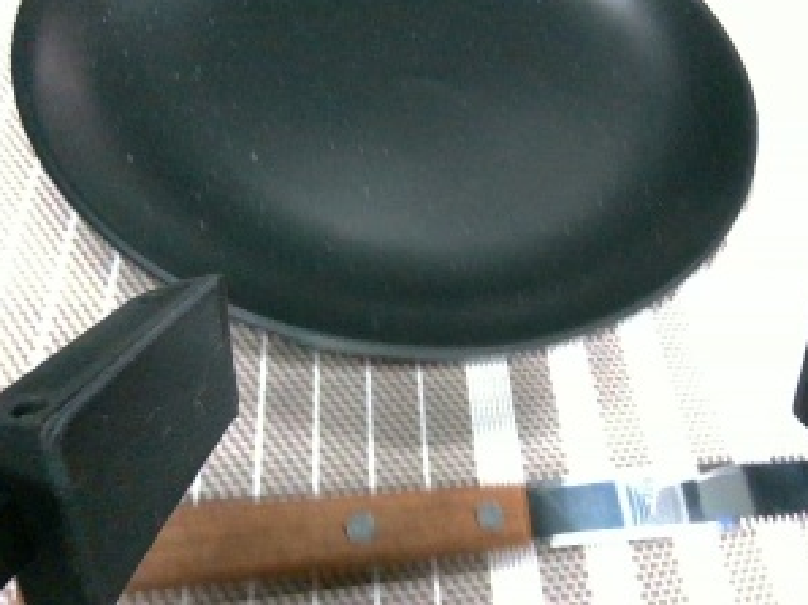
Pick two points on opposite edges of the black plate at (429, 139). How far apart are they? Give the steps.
Actual span ≈ 18.5 cm
Edge pixels: (42, 155), (752, 155)
Span in pixels = 752 - 42 = 710 px
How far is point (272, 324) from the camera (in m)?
0.123
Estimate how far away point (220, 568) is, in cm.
11.3
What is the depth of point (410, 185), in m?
0.173
